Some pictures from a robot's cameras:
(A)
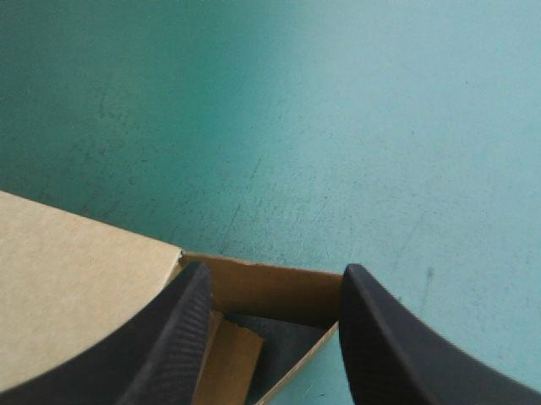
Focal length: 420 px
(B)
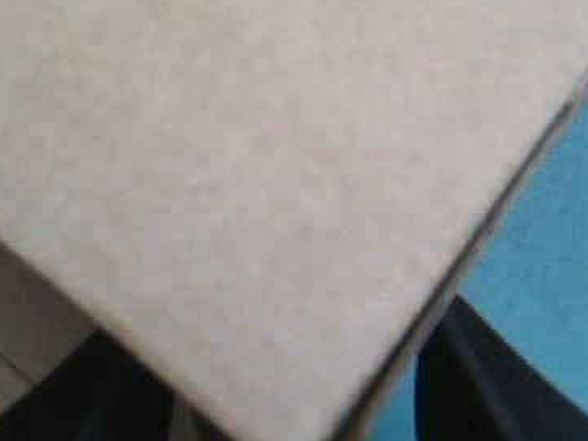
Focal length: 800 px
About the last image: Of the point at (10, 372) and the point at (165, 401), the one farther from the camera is the point at (10, 372).
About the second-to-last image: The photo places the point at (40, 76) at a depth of 0.49 m.
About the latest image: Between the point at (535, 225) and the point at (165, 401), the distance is 0.20 m.
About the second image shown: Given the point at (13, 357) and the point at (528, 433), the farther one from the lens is the point at (13, 357).
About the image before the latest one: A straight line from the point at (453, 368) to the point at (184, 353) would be 0.06 m long.
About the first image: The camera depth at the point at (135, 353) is 0.07 m.
